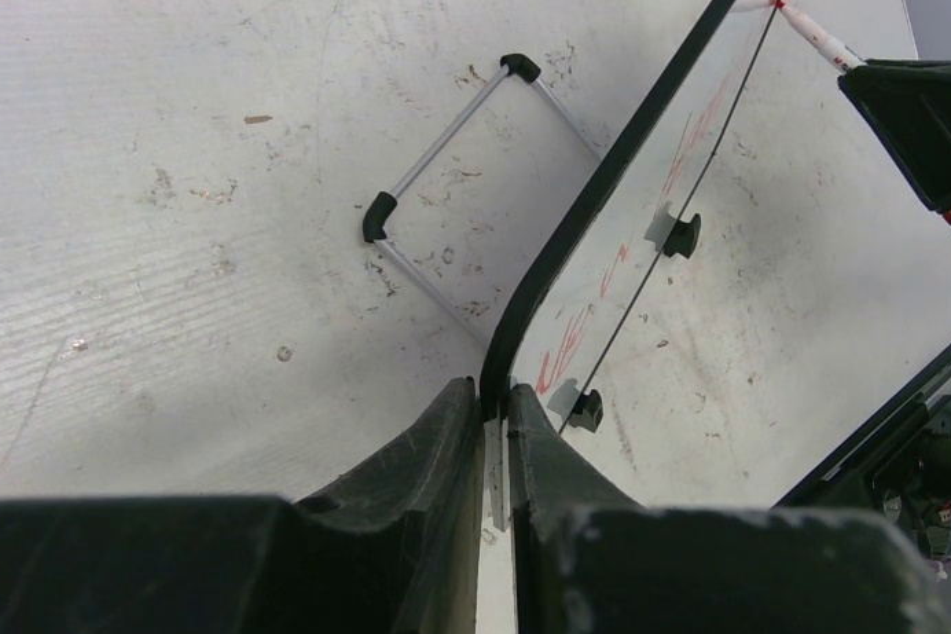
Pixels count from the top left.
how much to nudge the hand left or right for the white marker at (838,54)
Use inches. 6.7 in right
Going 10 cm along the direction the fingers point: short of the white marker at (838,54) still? Yes
